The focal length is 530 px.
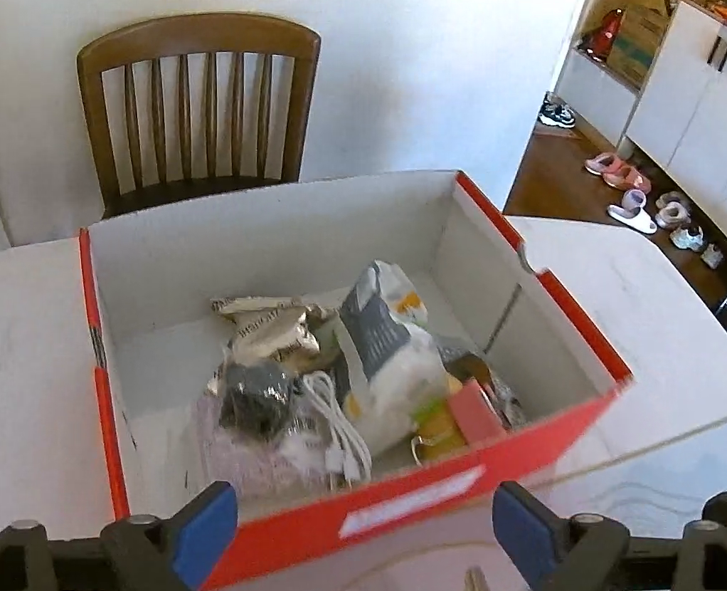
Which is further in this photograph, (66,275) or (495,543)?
(66,275)

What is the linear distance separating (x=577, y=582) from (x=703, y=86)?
2530mm

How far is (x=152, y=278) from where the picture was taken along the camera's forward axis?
0.35m

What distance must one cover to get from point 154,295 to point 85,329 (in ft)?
0.24

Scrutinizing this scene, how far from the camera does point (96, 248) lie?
0.32 meters

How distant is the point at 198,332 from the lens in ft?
1.29

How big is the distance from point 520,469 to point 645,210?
2.33 m

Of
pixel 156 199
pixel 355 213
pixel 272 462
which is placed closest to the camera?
pixel 272 462

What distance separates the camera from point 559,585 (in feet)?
0.23

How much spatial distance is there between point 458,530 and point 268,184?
36.50 inches

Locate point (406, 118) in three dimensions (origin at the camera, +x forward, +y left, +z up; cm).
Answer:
(118.8, -9.8, 41.1)

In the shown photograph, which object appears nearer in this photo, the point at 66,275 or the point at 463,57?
the point at 66,275

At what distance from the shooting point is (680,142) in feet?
6.83

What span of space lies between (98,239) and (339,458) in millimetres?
206

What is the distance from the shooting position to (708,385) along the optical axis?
0.45 meters

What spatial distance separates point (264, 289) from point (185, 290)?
0.208ft

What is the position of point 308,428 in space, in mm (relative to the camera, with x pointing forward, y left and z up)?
(310, 33, -79)

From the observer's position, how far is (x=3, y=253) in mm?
426

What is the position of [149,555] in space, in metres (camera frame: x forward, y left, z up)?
(0.080, 0.038, -0.044)

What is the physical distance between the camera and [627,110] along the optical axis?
236.9 centimetres

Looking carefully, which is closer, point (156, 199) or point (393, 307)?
point (393, 307)

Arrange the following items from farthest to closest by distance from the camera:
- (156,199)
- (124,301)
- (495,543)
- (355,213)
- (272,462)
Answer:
(156,199), (355,213), (124,301), (495,543), (272,462)

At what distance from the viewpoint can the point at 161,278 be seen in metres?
0.36
